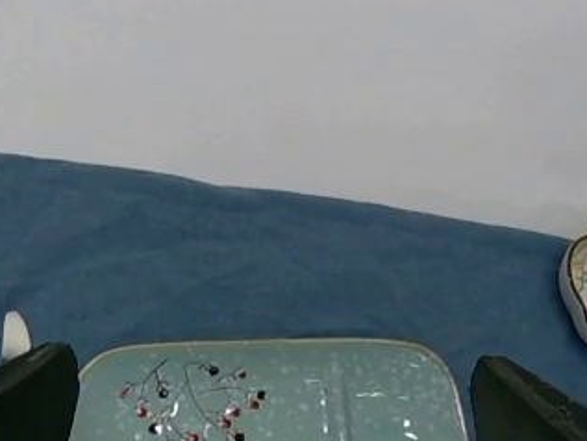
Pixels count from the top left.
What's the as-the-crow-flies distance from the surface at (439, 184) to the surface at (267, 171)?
119 millimetres
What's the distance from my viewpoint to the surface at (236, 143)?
472 millimetres
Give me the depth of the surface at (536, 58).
567 millimetres
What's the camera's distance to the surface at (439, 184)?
497 millimetres
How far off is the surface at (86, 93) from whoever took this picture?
462 millimetres
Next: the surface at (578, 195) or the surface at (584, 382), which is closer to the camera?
The surface at (584, 382)
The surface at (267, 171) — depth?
469 millimetres
